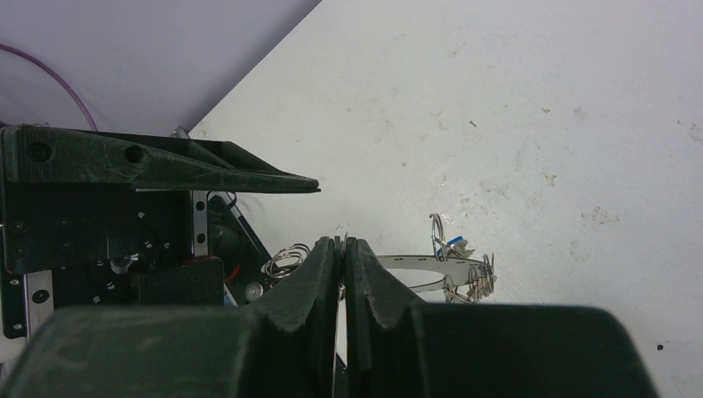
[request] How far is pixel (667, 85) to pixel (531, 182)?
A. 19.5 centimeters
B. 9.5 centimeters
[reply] A. 19.5 centimeters
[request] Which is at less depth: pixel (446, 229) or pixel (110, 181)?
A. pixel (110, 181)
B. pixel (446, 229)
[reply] A. pixel (110, 181)
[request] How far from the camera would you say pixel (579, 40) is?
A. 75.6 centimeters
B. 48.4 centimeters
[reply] B. 48.4 centimeters
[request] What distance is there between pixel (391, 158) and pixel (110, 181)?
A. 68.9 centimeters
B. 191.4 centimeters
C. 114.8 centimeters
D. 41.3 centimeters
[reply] D. 41.3 centimeters
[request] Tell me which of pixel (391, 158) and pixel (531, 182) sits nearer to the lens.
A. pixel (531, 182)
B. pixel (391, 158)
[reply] A. pixel (531, 182)
